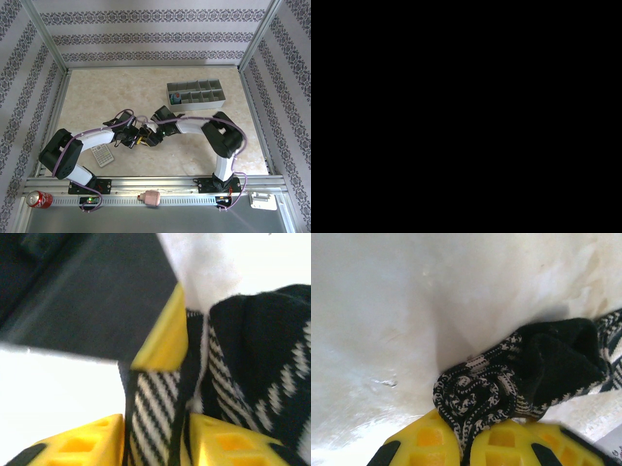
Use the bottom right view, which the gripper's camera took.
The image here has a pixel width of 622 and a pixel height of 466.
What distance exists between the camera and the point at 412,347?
0.072 metres

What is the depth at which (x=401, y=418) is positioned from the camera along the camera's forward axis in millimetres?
97

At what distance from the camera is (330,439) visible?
0.085 m

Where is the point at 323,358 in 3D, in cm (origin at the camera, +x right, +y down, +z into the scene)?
(-4.5, 0.3, 6.1)

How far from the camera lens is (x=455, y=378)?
8.5 cm

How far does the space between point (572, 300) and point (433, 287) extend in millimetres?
72

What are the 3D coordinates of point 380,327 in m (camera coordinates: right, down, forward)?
(-0.027, -0.008, 0.062)

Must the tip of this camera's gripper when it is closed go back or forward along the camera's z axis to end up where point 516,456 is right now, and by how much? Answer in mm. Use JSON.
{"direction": "back", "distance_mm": 36}

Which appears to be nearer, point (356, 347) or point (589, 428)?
point (356, 347)

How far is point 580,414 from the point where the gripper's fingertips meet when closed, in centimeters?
22.6

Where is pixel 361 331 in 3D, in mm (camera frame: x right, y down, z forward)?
(-32, -6, 60)

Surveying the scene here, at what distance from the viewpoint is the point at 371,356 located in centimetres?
6.7

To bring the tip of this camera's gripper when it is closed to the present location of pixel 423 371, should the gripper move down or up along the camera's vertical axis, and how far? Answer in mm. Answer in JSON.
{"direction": "up", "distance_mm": 26}

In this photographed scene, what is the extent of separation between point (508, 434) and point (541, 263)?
65 mm

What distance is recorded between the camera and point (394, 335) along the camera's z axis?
66mm

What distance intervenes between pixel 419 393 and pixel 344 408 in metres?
0.031

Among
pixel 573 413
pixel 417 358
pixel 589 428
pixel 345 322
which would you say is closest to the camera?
pixel 345 322

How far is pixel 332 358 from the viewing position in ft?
0.202

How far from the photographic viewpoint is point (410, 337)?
6.9 centimetres

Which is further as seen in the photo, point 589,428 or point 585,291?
point 589,428

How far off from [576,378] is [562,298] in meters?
0.038

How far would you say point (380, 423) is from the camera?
0.092 meters

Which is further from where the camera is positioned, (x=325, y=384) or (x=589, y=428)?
(x=589, y=428)

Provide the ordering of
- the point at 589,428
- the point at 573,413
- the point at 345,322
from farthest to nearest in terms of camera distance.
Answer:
the point at 589,428 > the point at 573,413 > the point at 345,322

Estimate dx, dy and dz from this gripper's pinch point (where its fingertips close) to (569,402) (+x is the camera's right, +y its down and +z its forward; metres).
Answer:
(0.110, 0.019, 0.104)

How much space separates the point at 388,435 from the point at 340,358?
5.8cm

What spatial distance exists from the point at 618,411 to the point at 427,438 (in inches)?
17.15
